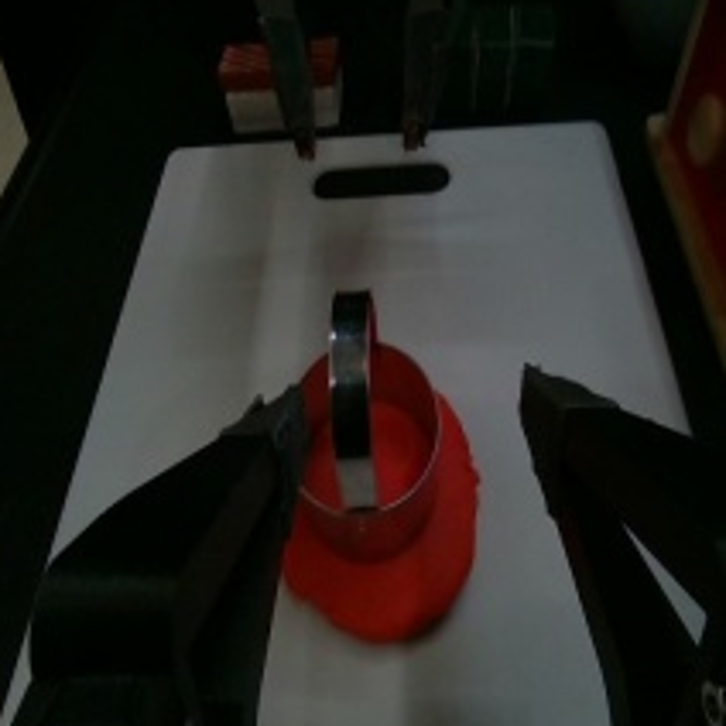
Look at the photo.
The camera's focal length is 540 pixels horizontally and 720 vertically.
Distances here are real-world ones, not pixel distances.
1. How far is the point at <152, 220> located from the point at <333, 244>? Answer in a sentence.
From the point at <152, 220> to the point at <333, 244> it is 0.110 m.
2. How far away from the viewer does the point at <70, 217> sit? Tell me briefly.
The depth of the point at <70, 217> is 0.326 m.
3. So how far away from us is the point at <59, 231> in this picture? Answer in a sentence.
The z-distance from the camera to the point at <59, 231> is 0.321 m.
